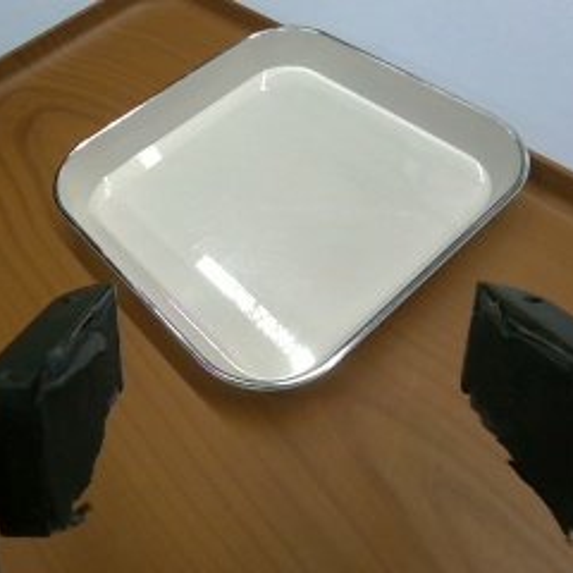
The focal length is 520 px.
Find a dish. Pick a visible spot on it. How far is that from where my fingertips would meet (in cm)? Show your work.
Where the fingertips would meet: pixel (290, 316), depth ≈ 11.2 cm
Dish: pixel (287, 187), depth ≈ 22.5 cm
Ahead = object depth - fingertip depth = 22.5 - 11.2 = 11.3 cm
Right of the fingertips ≈ 0.8 cm
Down from the fingertips ≈ -4.9 cm
Total distance = √(ahead² + right² + down²) = √(11.3² + 0.8² + (-4.9)²) = 12.3 cm
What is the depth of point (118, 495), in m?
0.169
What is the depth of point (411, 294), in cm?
18.8
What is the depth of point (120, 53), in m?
0.298
